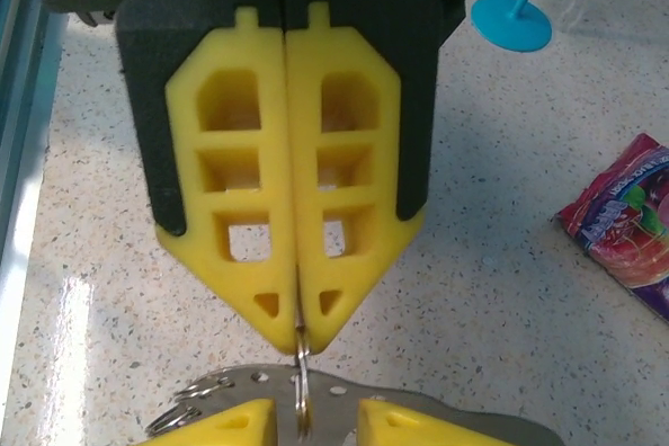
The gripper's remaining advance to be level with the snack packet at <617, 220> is 7.6 inches.
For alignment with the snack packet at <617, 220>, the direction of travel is right.
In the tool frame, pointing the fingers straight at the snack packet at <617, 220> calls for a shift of 7.6 inches right and 1.1 inches down.
